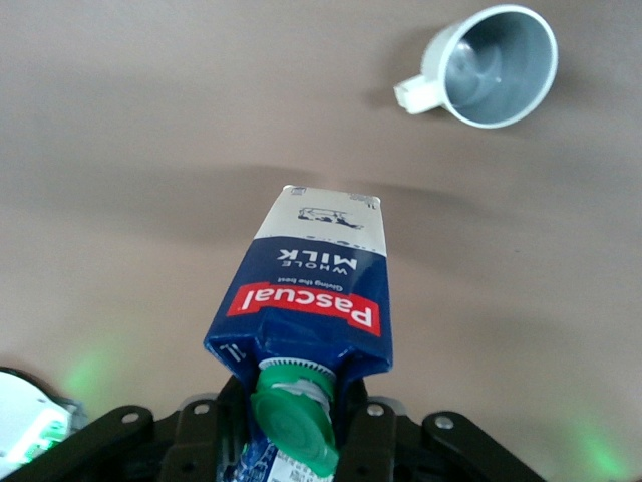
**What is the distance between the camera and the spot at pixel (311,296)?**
14.6 centimeters.

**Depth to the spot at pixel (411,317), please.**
49.6 centimeters.

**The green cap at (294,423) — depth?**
12.2 centimeters.

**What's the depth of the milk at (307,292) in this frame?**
14.8 centimeters.

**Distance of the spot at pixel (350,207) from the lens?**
24.2 centimeters.

